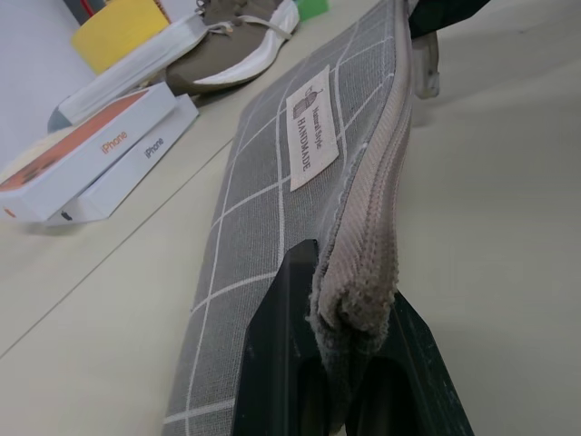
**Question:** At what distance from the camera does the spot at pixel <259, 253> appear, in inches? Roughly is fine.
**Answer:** It's roughly 5 inches from the lens.

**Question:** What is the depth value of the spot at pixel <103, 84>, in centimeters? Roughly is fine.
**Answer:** Around 43 centimeters.

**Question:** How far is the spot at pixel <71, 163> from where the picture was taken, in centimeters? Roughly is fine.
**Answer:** Approximately 31 centimeters.

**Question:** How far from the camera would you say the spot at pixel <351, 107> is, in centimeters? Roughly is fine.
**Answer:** It's about 13 centimeters away.

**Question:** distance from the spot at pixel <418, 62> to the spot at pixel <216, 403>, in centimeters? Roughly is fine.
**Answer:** approx 18 centimeters

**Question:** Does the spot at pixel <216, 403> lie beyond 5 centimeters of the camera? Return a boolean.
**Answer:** True

